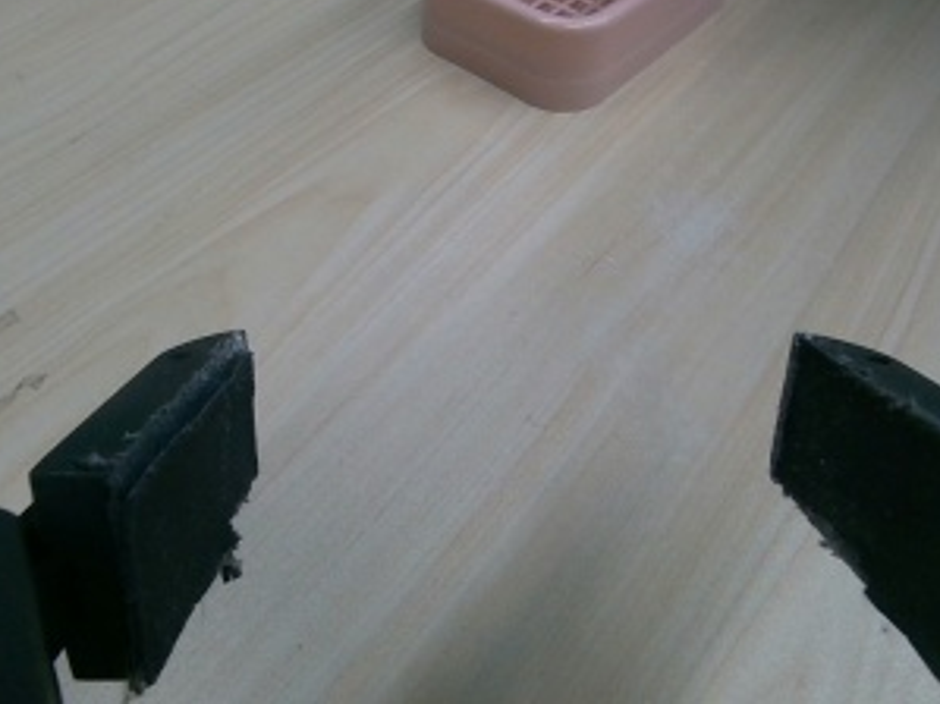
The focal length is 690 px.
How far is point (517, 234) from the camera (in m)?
0.22
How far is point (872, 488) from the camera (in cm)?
7.9
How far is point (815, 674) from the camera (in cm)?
15.1
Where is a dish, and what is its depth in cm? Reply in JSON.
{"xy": [576, 29], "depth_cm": 23.3}
